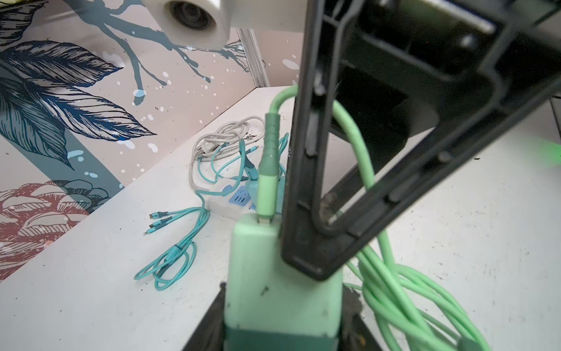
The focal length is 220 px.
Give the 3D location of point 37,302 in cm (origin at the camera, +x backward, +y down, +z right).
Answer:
(-32.6, 17.7, -36.5)

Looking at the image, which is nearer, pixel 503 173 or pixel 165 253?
pixel 503 173

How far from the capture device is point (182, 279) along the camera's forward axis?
0.28 meters

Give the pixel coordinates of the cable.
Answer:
(406,301)

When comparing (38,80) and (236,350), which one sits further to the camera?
(38,80)

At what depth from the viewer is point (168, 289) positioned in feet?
0.91

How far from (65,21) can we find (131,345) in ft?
1.89

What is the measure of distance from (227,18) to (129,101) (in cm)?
57.5

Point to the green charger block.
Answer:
[282,278]

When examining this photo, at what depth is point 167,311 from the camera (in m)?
0.26

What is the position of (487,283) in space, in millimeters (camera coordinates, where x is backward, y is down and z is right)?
(-190, 87, 179)

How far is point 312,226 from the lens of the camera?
6.1cm

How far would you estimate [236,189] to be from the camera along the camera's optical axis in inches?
13.61

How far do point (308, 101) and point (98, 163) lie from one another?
630mm

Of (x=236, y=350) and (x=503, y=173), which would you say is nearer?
(x=236, y=350)

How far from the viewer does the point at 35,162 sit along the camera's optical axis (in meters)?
0.43

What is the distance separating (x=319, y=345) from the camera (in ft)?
0.23

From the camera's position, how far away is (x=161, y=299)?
0.889 feet

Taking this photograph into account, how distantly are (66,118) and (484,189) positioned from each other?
0.73 metres
